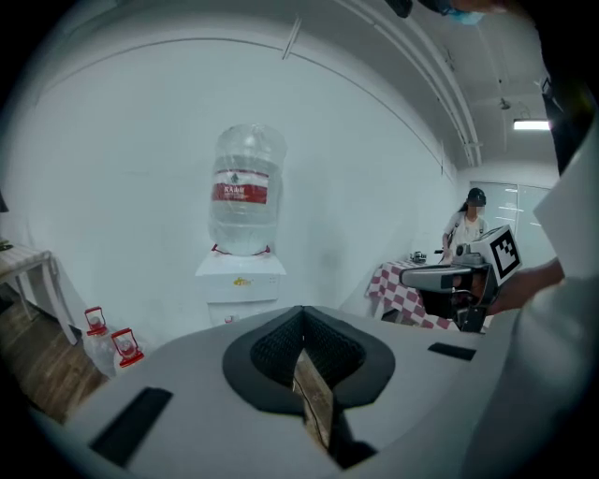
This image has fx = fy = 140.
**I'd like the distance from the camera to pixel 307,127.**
57.6 cm

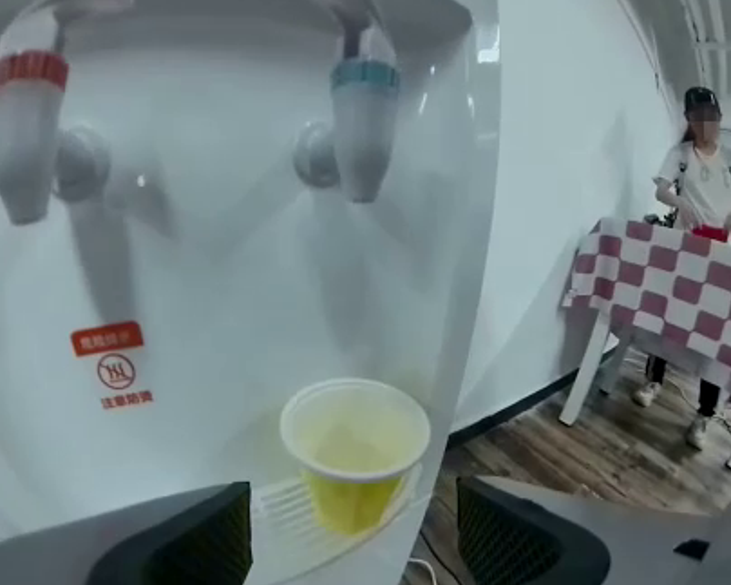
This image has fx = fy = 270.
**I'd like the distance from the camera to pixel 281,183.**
11.7 cm

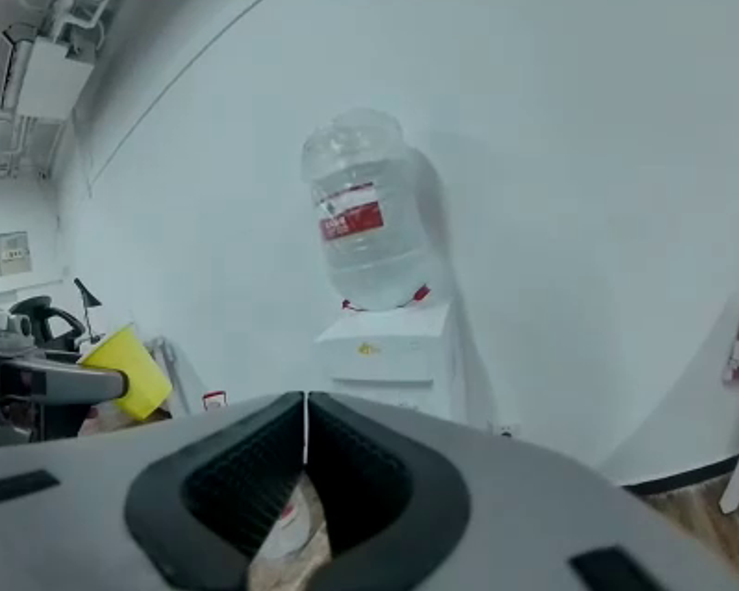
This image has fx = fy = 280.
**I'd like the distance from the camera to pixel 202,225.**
106.9 cm

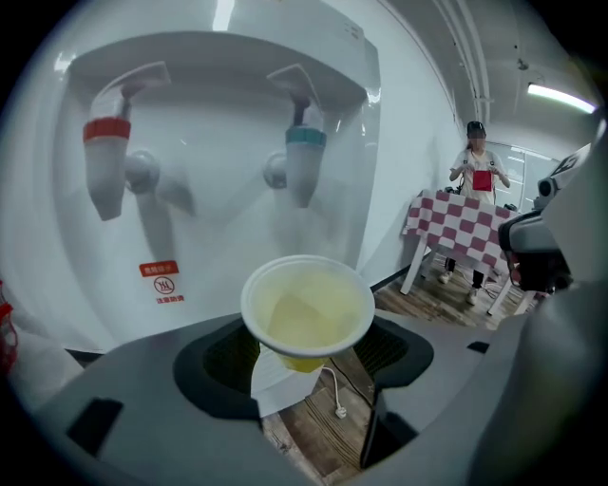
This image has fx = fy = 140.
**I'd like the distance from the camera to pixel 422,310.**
76.0 cm

